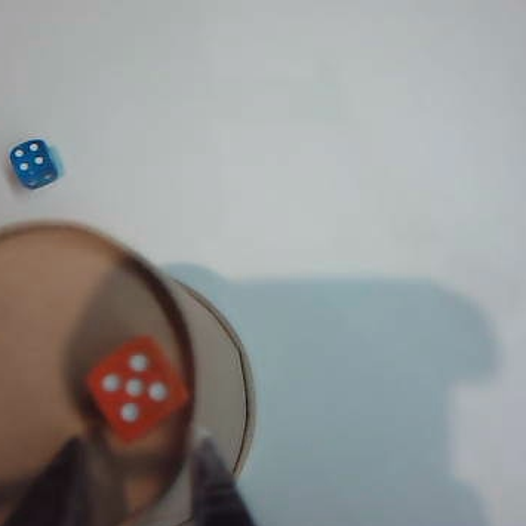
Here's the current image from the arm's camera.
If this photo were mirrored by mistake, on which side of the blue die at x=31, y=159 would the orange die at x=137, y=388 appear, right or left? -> left
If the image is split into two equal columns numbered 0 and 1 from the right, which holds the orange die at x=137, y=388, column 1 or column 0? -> column 1
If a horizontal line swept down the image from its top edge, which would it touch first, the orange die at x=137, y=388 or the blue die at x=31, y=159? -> the blue die
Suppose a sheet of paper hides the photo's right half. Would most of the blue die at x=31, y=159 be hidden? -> no
